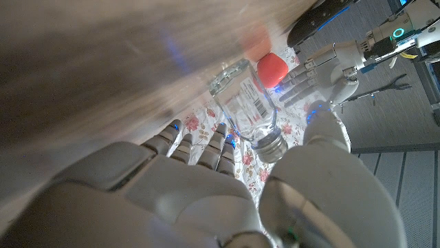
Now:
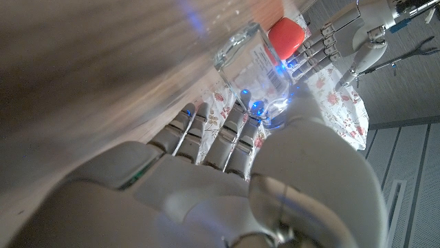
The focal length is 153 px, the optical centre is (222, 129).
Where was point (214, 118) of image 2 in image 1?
[205, 133]
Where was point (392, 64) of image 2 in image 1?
[371, 95]
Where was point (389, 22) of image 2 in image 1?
[359, 64]
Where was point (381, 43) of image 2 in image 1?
[354, 81]
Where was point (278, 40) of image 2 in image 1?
[265, 71]
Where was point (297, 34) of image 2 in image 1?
[282, 68]
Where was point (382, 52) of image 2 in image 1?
[355, 88]
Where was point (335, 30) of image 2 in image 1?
[316, 65]
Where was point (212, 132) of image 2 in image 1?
[202, 147]
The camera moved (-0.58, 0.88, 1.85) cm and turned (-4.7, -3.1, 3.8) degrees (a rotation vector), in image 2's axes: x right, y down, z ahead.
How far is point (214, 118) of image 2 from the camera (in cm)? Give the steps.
Match in image 1: (205, 133)
Lens distortion: small
Without the rotation = (205, 133) rotated by (4.7, 3.1, -3.8) degrees = (213, 121)
Shift in y = 121 - 118 = 3 px, too small to triangulate
Depth ≈ 66.6 cm
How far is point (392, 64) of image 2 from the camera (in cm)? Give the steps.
Match in image 1: (371, 95)
Lens distortion: small, but non-square pixels can throw off triangulation
Depth ≈ 144.7 cm
